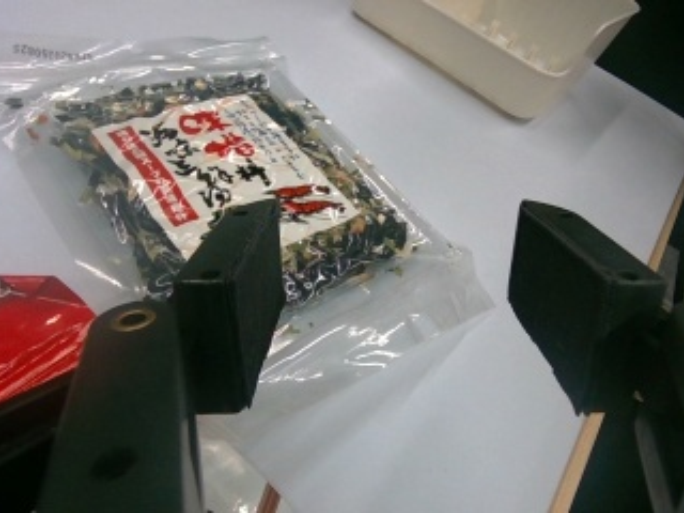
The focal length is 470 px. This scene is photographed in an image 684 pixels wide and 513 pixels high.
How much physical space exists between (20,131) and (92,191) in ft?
0.22

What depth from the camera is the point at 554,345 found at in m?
0.09

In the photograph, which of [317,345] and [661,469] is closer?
[661,469]

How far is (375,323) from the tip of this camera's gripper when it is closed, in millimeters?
122

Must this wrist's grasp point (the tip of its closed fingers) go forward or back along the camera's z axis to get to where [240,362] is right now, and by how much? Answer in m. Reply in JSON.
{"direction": "back", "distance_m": 0.025}

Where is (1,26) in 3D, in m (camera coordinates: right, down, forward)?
(-0.222, -0.151, 0.316)

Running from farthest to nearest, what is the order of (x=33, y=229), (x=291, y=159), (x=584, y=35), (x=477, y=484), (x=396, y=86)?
(x=584, y=35) > (x=396, y=86) > (x=291, y=159) > (x=33, y=229) > (x=477, y=484)

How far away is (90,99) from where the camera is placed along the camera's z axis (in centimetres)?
27.5

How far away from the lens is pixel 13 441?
67 mm

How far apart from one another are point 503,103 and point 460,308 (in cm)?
22.9

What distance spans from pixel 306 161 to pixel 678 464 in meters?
0.25

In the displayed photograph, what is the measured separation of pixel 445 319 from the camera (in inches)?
9.42

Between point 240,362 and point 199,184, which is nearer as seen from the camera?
point 240,362

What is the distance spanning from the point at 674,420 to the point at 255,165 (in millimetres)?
239

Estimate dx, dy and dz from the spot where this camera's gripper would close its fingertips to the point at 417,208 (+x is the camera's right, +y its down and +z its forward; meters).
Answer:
(0.039, -0.027, 0.194)

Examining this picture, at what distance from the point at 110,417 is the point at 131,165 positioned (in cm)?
21.4

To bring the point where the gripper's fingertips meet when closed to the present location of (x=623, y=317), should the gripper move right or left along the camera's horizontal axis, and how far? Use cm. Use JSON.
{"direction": "right", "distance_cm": 3.6}

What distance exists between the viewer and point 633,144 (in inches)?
17.02

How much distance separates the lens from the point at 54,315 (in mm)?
190

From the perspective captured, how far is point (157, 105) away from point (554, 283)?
0.26 m

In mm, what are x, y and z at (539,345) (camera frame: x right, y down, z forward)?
(42, 19, 97)

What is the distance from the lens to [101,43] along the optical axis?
306 mm

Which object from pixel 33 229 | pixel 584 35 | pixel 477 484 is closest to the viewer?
pixel 477 484

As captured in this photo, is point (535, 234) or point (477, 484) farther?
point (477, 484)

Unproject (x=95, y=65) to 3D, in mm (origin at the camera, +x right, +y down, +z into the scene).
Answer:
(-151, -117, 292)

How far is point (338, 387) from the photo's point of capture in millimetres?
199

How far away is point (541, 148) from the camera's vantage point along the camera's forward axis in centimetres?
38.6
